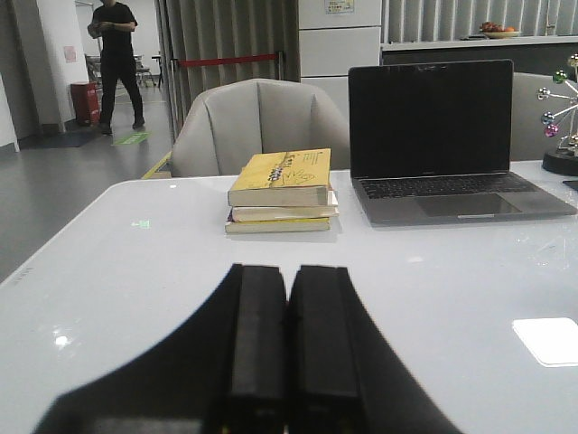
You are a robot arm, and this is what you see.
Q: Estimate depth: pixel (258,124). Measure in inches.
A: About 47.5 inches.
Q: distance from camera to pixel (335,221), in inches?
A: 26.6 inches from the camera.
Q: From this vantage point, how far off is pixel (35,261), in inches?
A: It's 23.5 inches away.
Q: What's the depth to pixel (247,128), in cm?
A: Around 119.1 centimetres.
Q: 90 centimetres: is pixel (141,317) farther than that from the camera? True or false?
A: false
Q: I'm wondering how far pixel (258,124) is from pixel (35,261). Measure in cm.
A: I'd say 71.9 centimetres.
